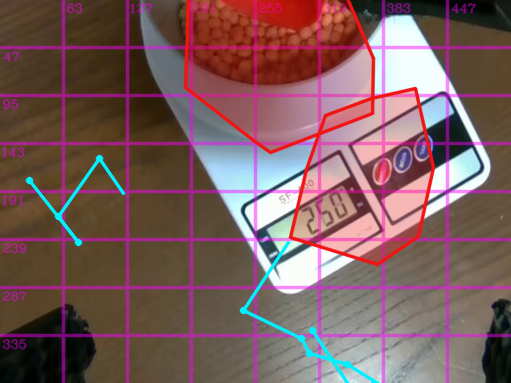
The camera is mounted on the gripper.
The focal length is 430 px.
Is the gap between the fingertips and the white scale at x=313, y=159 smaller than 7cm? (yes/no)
No.
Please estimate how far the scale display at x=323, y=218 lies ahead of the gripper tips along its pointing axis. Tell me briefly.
14.6cm from the fingertips.
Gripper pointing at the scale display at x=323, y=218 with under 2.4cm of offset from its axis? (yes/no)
No.
